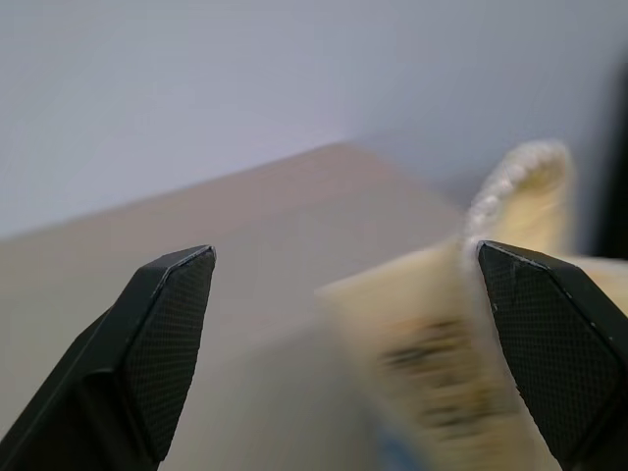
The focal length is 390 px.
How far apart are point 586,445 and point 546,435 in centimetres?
1.0

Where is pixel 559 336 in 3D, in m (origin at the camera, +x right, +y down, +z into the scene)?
(0.046, 0.018, 0.070)

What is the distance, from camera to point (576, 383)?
6.6 centimetres

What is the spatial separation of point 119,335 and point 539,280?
0.256 ft

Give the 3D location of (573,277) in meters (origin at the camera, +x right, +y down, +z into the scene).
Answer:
(0.051, 0.008, 0.073)

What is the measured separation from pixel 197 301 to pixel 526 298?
0.07 metres

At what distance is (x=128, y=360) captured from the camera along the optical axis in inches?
2.32

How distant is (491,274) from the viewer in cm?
9.5

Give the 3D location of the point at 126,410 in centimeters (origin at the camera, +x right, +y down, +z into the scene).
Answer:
(-2.9, 2.8, 6.0)

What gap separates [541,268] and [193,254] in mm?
74

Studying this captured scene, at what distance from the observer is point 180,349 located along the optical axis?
78mm

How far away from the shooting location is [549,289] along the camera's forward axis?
7.3 centimetres

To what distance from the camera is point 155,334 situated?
0.220 ft

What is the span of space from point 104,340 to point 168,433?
24mm

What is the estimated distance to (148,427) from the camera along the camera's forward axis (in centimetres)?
6.5

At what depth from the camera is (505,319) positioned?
0.09 m

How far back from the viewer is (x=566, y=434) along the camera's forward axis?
2.72 inches

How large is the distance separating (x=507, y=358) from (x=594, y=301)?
0.088ft
